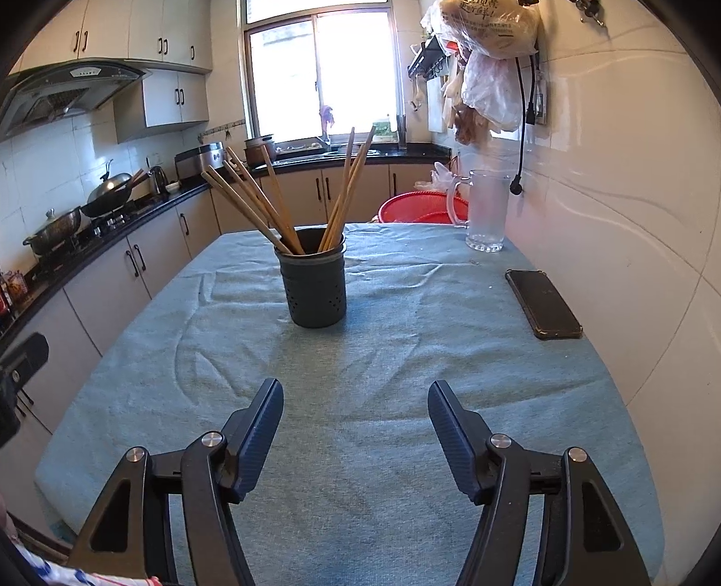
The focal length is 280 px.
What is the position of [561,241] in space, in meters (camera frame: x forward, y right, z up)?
(0.496, 0.442, 0.121)

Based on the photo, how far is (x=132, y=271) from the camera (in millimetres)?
906

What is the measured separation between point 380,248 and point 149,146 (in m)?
2.02

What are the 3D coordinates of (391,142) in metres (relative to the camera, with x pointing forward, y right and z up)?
(1.818, 0.227, 1.096)

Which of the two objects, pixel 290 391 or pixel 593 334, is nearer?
pixel 290 391

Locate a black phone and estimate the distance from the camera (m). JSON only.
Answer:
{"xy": [542, 303], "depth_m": 0.341}

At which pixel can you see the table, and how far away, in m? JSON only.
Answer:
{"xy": [405, 361], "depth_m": 0.287}

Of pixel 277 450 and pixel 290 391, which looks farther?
pixel 290 391

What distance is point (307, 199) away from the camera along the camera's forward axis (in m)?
1.53

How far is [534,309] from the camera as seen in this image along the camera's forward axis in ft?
1.10

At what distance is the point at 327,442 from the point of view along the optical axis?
211 millimetres

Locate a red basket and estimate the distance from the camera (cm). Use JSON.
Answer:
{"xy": [421, 207], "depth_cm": 101.8}

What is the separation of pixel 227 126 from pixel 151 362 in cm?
214.4

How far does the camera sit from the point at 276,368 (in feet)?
0.94

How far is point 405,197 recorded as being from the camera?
3.247 feet

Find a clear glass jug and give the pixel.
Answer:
[485,210]

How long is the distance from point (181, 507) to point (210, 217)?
1729 millimetres

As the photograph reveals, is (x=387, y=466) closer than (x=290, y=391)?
Yes

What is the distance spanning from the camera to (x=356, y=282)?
0.43m

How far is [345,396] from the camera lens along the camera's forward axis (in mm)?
252

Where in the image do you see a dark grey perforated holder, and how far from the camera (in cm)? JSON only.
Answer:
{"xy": [314, 287], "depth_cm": 30.8}

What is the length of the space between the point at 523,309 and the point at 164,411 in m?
0.47
